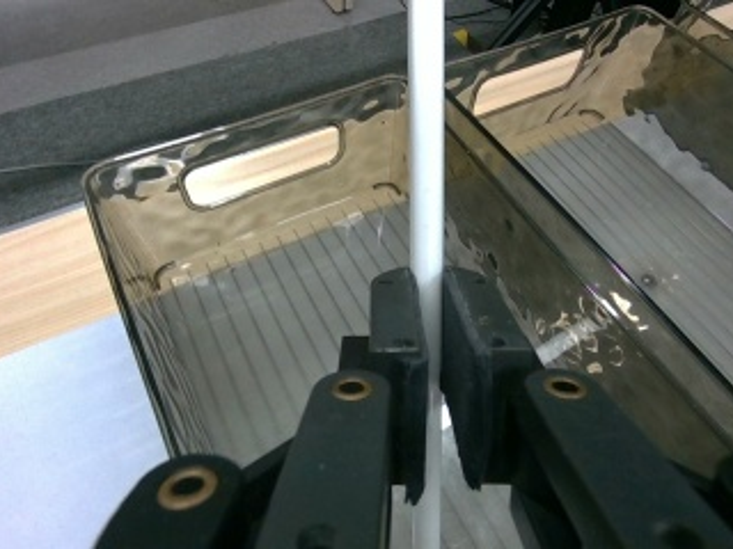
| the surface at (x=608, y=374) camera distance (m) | 0.19 |
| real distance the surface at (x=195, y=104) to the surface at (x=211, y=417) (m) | 1.27 |
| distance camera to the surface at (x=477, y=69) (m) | 0.27 |
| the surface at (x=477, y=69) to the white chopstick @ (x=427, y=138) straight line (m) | 0.20 |
